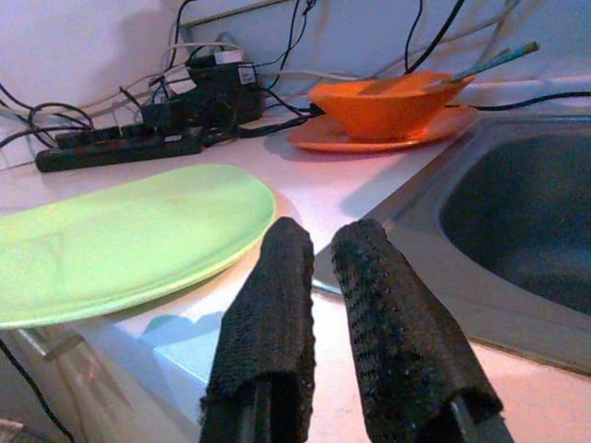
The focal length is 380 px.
**Question:** Can you tell how far the point at column 6, row 221 is from the camera?
[A] 0.46 m [B] 0.21 m [C] 0.31 m
**Answer:** [C] 0.31 m

**Question:** How far is the point at column 285, row 65 away from the point at column 131, row 300?
[A] 0.61 m [B] 0.90 m
**Answer:** [A] 0.61 m

**Question:** how far is the point at column 266, row 272 from the point at column 307, row 196 in real life
[A] 0.12 m [B] 0.24 m
**Answer:** [B] 0.24 m

